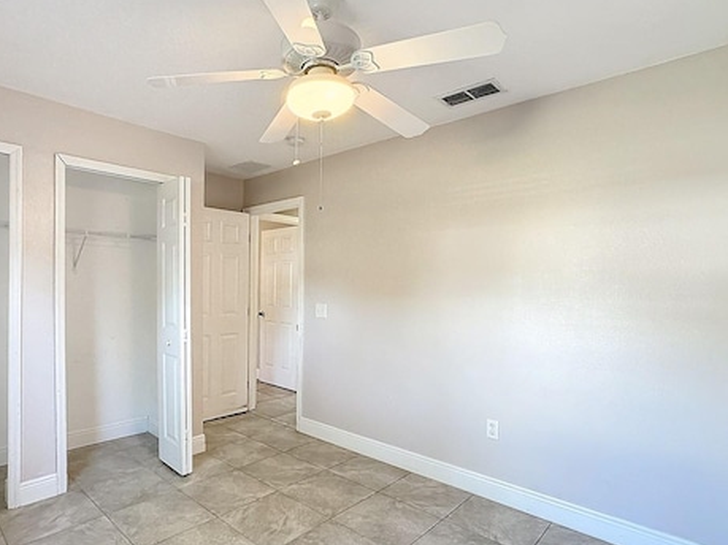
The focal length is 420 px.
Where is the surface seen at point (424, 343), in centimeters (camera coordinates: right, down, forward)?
(43, 54, 324)

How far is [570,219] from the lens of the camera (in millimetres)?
2689

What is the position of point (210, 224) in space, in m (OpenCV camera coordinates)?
(-1.57, -0.48, 4.10)

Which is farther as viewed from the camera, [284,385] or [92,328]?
[284,385]

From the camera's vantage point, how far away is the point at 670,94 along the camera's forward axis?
2.45 meters

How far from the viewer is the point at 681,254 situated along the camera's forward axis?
238 cm

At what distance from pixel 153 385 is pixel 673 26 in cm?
430

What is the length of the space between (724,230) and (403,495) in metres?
2.30

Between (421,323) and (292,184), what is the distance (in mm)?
1919

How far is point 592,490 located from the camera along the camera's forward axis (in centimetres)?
254

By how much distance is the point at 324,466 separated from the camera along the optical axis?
10.5 ft

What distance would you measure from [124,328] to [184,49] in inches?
102

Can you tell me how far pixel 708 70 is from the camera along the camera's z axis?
7.75 ft

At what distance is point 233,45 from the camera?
202cm

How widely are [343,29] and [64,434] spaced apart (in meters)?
2.90

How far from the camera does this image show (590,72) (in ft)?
8.27

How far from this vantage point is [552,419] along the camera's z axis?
106 inches

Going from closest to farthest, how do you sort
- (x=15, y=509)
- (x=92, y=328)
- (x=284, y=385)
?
(x=15, y=509), (x=92, y=328), (x=284, y=385)

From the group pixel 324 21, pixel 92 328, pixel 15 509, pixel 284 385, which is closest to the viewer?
pixel 324 21

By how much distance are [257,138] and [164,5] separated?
1.61m

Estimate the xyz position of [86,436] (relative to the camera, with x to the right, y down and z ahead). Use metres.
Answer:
(-2.40, 1.42, 3.27)

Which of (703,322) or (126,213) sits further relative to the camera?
(126,213)

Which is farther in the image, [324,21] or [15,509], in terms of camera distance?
[15,509]
